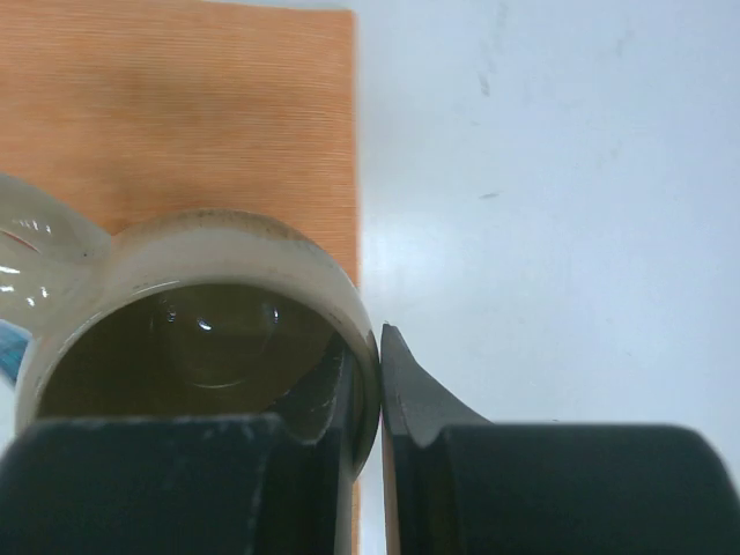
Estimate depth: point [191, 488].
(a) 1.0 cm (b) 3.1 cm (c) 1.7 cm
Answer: (b)
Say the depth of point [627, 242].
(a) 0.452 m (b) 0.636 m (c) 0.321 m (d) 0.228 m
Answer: (c)
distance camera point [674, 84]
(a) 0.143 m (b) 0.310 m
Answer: (b)
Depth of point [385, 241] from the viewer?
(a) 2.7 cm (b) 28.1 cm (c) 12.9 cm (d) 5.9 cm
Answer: (b)
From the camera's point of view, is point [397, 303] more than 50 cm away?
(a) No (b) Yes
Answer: (a)
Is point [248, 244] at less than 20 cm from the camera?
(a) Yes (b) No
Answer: (a)
